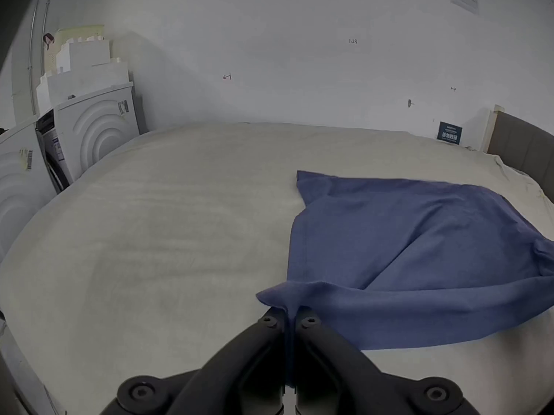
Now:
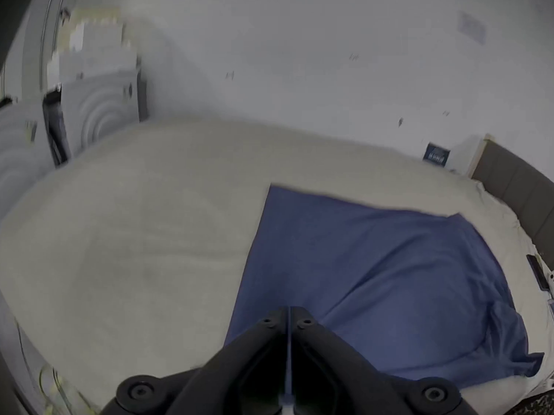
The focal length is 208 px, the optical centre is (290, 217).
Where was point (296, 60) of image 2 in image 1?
[293, 52]
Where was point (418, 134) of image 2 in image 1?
[427, 114]
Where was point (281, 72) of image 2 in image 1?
[279, 67]
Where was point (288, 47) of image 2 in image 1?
[283, 40]
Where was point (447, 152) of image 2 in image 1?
[459, 130]
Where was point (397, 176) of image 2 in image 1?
[418, 157]
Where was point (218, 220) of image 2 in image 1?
[239, 223]
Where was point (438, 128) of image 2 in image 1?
[446, 105]
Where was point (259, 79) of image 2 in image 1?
[258, 77]
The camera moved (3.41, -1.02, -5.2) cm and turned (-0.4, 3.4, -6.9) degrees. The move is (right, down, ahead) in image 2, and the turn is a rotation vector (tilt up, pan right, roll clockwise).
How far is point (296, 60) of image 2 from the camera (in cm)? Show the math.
Match in image 1: (293, 52)
Lens distortion: too large to triangulate
Depth ~ 87.8 cm
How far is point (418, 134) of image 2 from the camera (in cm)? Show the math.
Match in image 1: (427, 114)
Lens distortion: too large to triangulate
Depth ~ 100.6 cm
